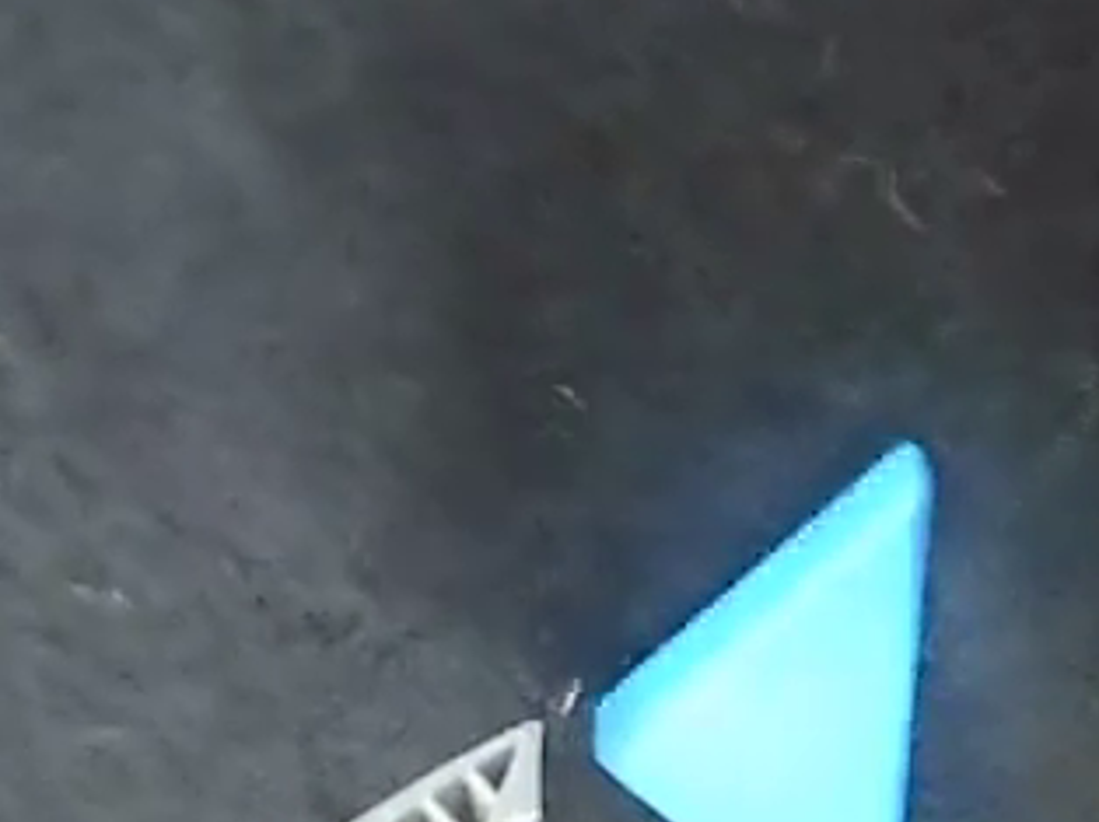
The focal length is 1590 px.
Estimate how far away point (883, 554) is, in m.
0.118
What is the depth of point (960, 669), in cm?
12.9
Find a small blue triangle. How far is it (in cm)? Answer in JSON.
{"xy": [785, 715], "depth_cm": 11.9}
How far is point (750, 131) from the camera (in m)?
0.108
